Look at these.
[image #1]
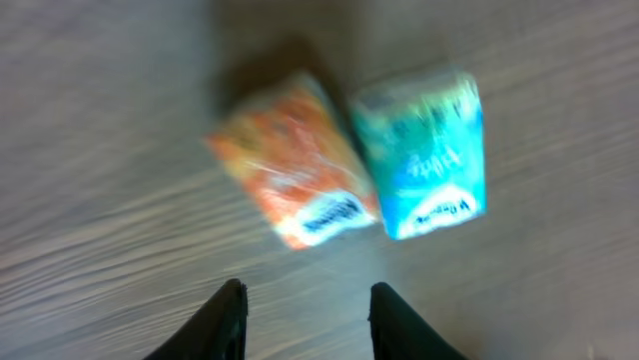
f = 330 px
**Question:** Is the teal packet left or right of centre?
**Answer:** right

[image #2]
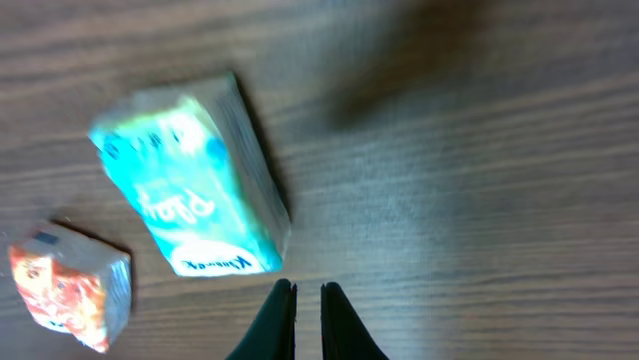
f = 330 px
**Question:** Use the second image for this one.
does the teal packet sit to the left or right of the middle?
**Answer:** left

